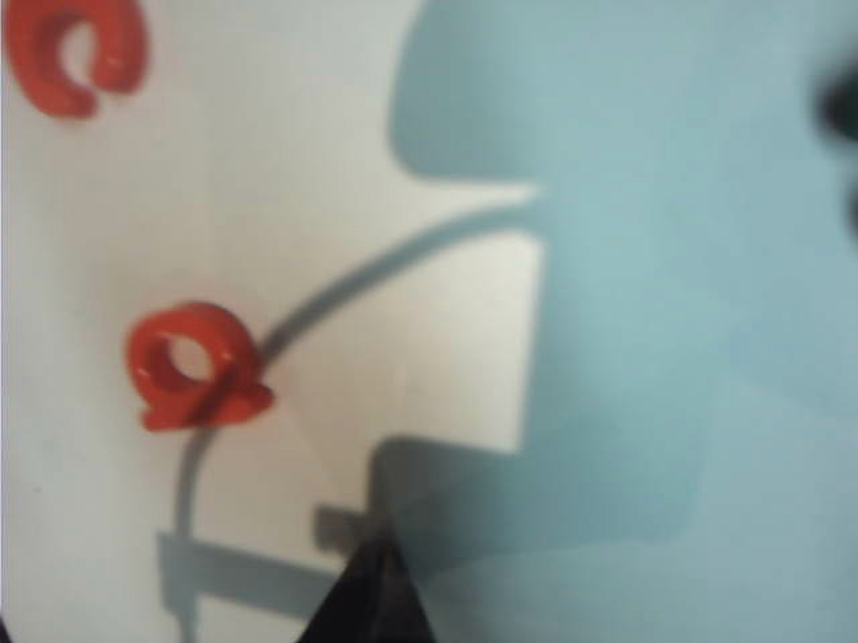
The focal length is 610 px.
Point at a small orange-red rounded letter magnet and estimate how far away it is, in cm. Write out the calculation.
Location: (231, 398)
Opposite edges: (180, 306), (212, 425)
Size in pixels = √((212 − 180)² + (425 − 306)²) = 123 px
Actual size ≈ 2.2 cm
Distance from the camera = focal length × actual size ÷ size in pixels = 610 × 2.2 ÷ 123 = 10.9 cm
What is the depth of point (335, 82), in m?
0.087
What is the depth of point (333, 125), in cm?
8.9
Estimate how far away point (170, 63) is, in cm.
9.5
